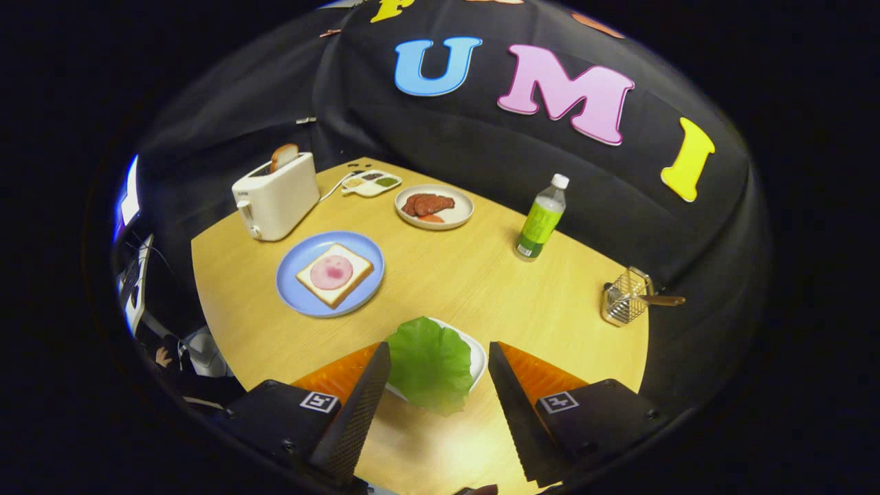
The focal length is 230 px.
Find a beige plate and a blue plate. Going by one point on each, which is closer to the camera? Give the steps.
Beige plate: pixel (454, 218), depth ~ 55.6 cm
Blue plate: pixel (292, 275), depth ~ 34.7 cm
Compare the depths: 34.7 < 55.6
Closer to the camera: blue plate
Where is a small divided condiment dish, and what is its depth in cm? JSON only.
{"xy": [372, 183], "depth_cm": 64.2}
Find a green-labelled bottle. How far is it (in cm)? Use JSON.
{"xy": [542, 218], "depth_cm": 40.1}
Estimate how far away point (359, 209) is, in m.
0.551
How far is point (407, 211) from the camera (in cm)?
54.0
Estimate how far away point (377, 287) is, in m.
0.347
